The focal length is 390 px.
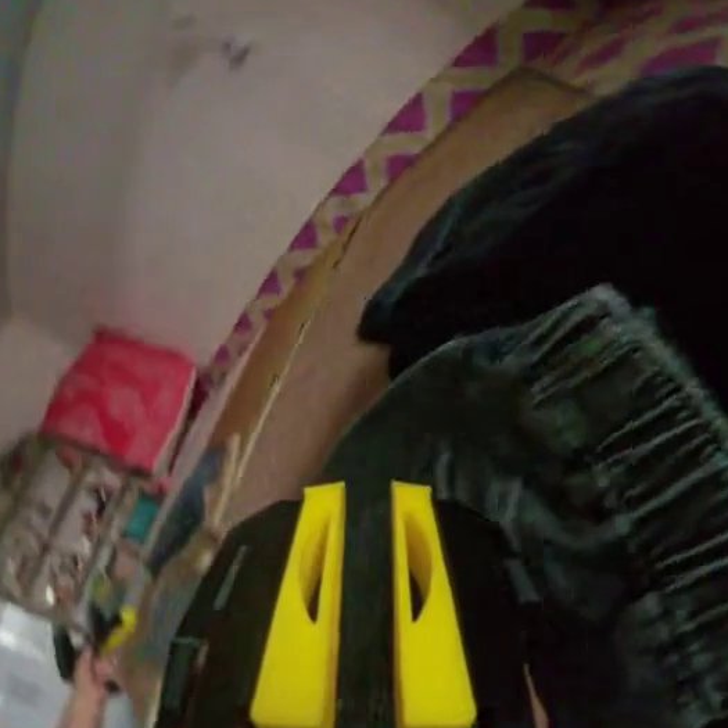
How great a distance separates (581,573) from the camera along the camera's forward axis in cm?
19.1

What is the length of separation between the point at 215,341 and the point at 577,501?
362.3cm

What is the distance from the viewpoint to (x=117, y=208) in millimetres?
2679

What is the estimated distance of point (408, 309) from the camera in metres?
0.453

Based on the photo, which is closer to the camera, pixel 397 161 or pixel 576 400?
pixel 576 400

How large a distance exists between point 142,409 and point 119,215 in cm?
175.6

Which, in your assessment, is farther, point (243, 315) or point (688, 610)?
point (243, 315)

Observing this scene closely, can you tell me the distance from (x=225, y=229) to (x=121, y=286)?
1289 mm

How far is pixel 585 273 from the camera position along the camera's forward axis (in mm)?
267

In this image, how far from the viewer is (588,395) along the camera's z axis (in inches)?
9.73

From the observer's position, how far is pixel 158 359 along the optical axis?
3.638 metres

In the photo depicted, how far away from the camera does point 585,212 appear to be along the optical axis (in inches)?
10.71

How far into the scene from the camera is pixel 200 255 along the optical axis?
2.925 m

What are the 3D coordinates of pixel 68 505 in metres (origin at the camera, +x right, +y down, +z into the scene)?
(-2.950, 1.173, 3.035)

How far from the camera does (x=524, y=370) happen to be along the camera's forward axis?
29.2cm

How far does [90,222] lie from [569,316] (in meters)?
3.642

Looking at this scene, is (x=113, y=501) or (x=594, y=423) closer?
(x=594, y=423)

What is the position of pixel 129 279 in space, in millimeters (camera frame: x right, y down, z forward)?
(-2022, -862, 3154)

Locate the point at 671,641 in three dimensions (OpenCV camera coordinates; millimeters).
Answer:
(163, 126, 126)

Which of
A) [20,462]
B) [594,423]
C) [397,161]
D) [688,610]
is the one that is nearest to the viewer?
[688,610]

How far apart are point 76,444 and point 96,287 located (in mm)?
1483

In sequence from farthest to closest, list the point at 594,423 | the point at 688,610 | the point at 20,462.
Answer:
the point at 20,462 > the point at 594,423 > the point at 688,610

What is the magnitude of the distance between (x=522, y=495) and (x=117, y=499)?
4.161 m
